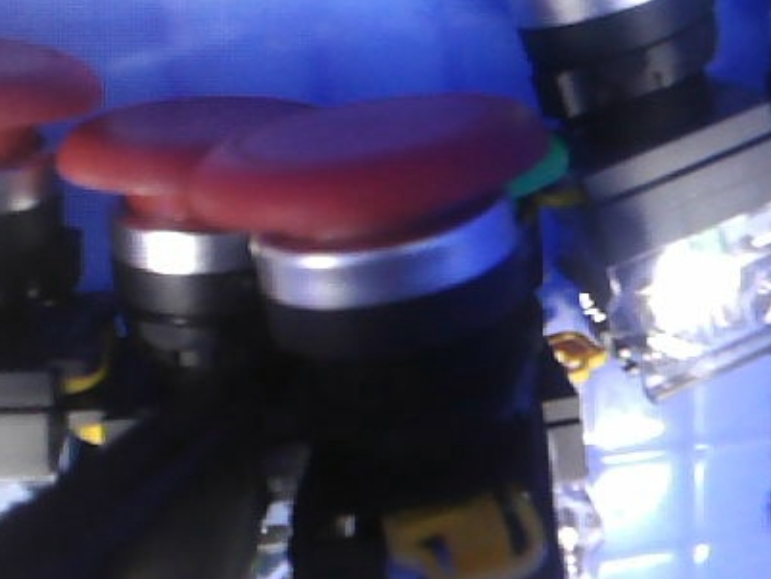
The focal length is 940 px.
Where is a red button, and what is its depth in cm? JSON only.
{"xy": [355, 175], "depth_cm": 9.6}
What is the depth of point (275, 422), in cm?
11.1
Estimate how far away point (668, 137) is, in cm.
13.8
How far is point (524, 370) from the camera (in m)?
0.111
